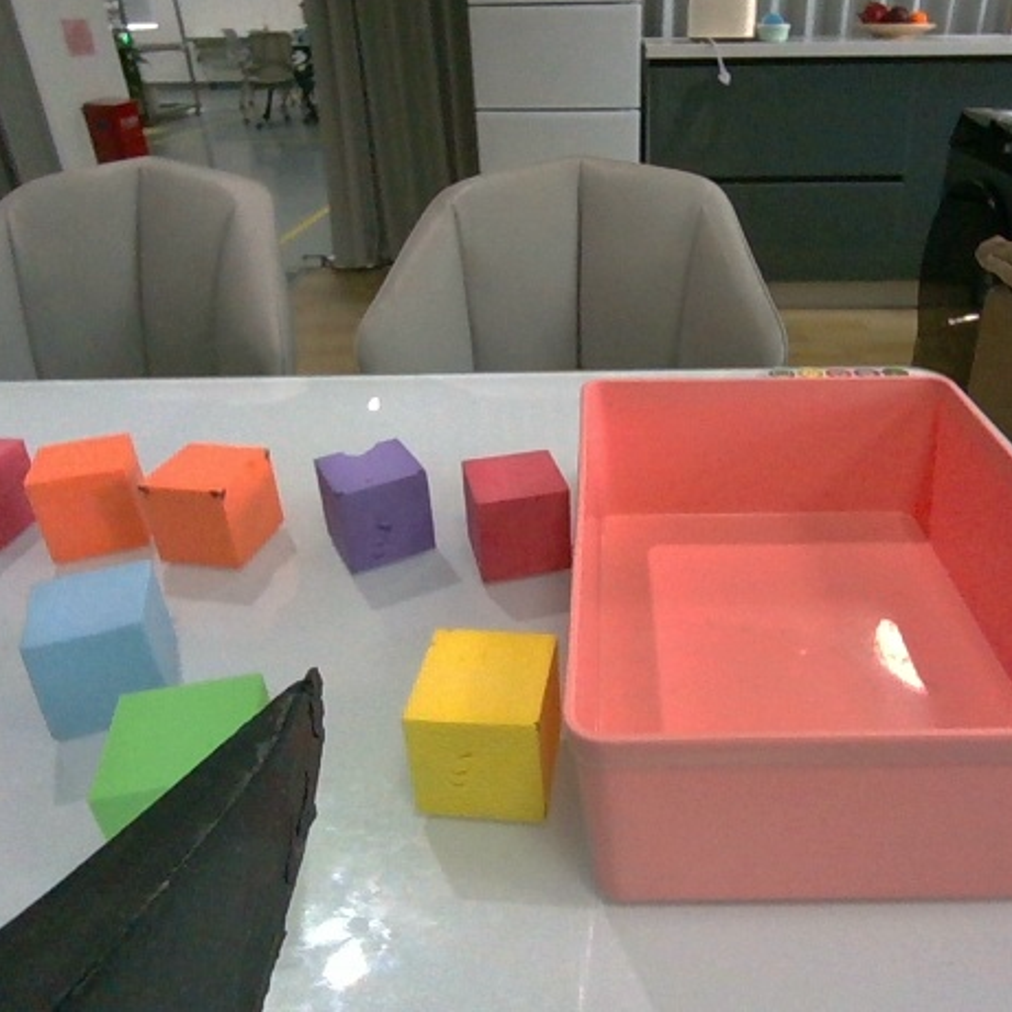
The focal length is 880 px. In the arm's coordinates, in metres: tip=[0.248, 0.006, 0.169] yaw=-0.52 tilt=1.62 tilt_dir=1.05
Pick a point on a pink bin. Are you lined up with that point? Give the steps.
Pink bin: pixel (817, 837)
Where the gripper would land if it went straight down: below the image
Offset right in the image ~ 0.077 m
Offset up in the image ~ 0.158 m
Image right, in the arm's axes = (cos(yaw), sin(yaw)) = (cos(-0.52), sin(-0.52)) = (0.868, -0.497)
Image up, in the arm's axes = (-sin(yaw), cos(yaw)) = (0.497, 0.868)
Move = offset right * image right + offset up * image up = 0.077 * (0.868, -0.497) + 0.158 * (0.497, 0.868) = (0.145, 0.099) m
Goal = tip + move = (0.248, 0.006) + (0.145, 0.099) = (0.393, 0.105) m
Distance to move = sqrt(0.145**2 + 0.099**2) = 0.176 m
Lined up (within 0.02 m)? 0.176 >= 0.02, so no
